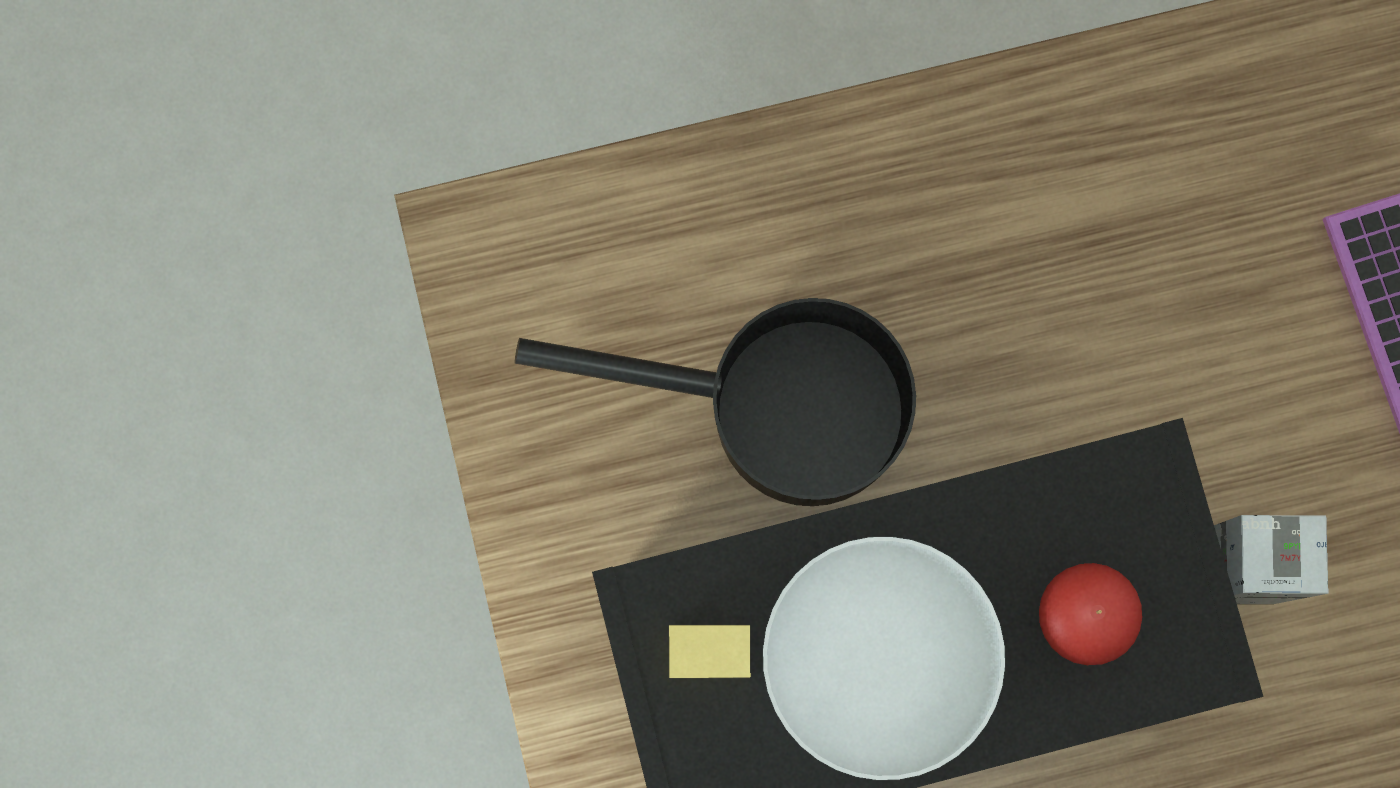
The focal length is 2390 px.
### Tell me the distance from the viewpoint to the bowl at column 884, row 658.
5.9 feet

### How far away does the box at column 1275, row 557 sit from the point where this was shot?
6.2 feet

### For this image, determine the depth of the block at column 709, row 651.
5.9 feet

### The pot at column 786, row 396 is how far from the camera?
6.8 feet

### What's the z-distance of point column 1048, row 390 from the camera?
6.9 feet

### Report the depth value at point column 956, row 547.
6.0 feet

### Work out how far the block at column 709, row 651 is from the bowl at column 884, row 658.
0.4 feet

